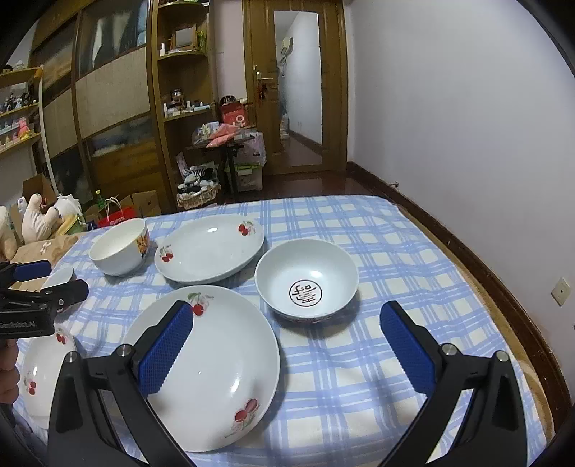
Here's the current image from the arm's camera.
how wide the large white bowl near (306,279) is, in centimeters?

11 centimeters

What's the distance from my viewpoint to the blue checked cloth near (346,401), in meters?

0.16 meters

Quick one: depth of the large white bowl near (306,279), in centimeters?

28 centimeters

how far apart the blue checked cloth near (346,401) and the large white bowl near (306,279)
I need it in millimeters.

161 millimeters

